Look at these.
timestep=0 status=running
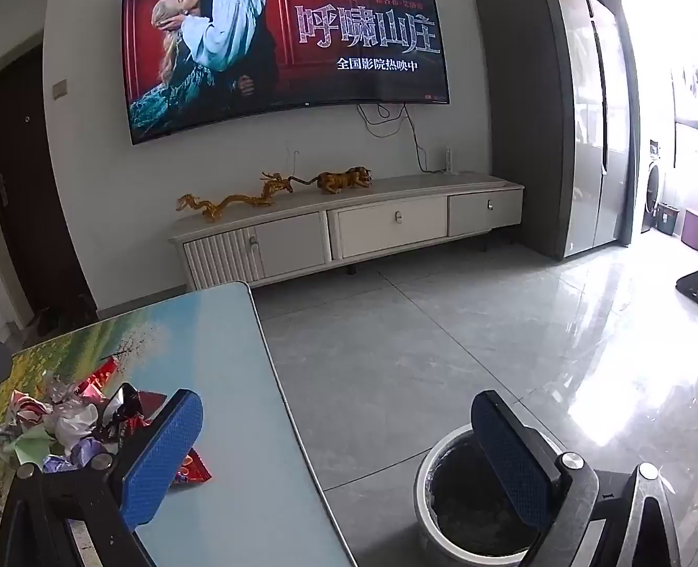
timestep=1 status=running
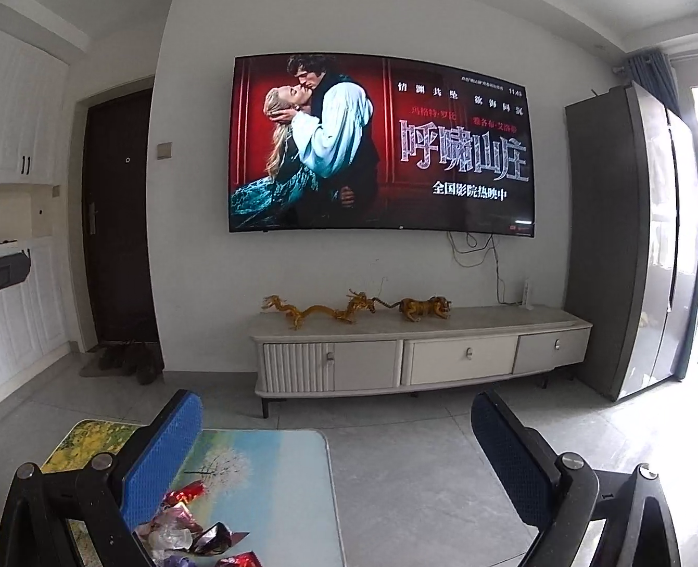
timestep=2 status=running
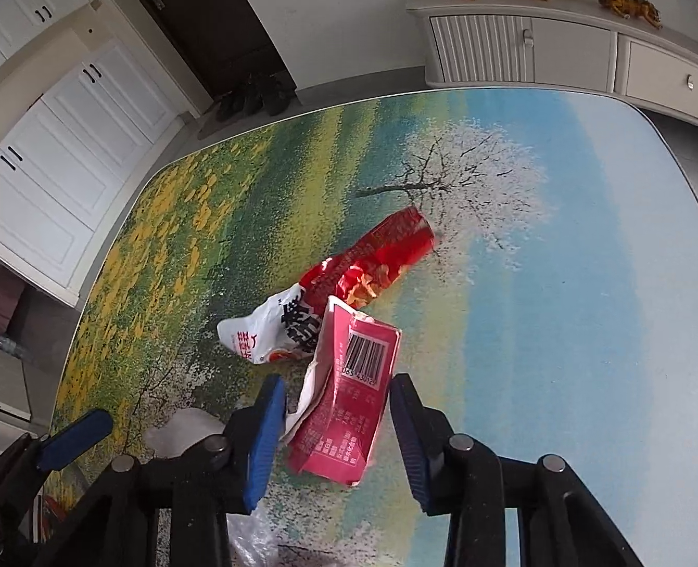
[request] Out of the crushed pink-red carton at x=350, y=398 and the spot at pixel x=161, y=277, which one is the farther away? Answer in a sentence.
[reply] The spot at pixel x=161, y=277 is more distant.
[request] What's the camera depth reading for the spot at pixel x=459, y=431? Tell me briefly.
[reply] Approximately 0.12 metres.
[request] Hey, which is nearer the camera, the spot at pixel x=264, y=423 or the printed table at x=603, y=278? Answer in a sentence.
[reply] The spot at pixel x=264, y=423 is the nearer one.
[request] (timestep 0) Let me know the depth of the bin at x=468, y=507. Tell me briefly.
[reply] 0.46 metres or so.
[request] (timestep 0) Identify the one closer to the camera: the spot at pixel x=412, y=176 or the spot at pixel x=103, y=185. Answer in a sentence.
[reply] The spot at pixel x=103, y=185 is the nearer one.
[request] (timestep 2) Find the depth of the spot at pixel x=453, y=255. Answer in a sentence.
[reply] It's 0.16 metres away.
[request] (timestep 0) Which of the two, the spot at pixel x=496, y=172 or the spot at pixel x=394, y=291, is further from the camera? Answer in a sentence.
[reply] The spot at pixel x=496, y=172, it's more distant.
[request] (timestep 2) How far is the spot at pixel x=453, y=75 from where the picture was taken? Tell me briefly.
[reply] About 0.77 metres from the camera.
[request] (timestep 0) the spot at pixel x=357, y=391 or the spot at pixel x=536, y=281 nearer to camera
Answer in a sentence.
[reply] The spot at pixel x=357, y=391 is nearer.
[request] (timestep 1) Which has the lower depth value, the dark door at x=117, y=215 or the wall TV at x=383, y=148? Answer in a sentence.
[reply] It's the wall TV.
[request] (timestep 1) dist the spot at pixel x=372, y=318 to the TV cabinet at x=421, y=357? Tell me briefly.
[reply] Best guess: 0.29 metres.
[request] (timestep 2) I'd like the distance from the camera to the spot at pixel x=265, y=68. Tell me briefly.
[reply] Estimated at 1.65 metres.
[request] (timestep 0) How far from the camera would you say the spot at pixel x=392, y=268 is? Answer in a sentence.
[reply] I'd say 1.56 metres.
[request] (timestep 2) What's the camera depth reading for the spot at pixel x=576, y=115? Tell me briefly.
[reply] 0.18 metres or so.
